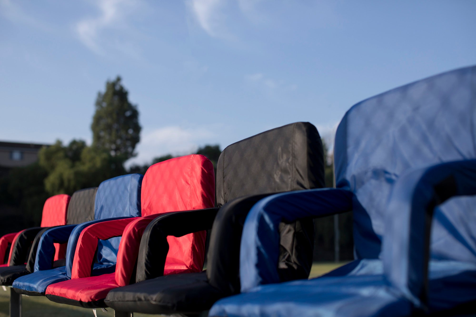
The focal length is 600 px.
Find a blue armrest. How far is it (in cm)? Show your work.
Pixel: (269, 223)
Opposite edges: (240, 266), (336, 188)
Span in pixels = sqrt((336 - 240)^2 + (266 - 188)^2) = 124 px
Real span ≈ 28.5 cm
Depth = focal length * real span / span in pixels = 600 * 28.5 / 124 = 137.9 cm
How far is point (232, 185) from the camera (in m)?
1.952
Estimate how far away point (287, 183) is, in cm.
174.0
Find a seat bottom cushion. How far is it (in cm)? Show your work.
Pixel: (166, 295)
Opposite edges: (104, 300), (225, 294)
Span in pixels = sqrt((225 - 104)^2 + (300 - 294)^2) = 121 px
Real span ≈ 28.7 cm
Depth = focal length * real span / span in pixels = 600 * 28.7 / 121 = 142.3 cm
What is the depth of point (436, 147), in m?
1.451
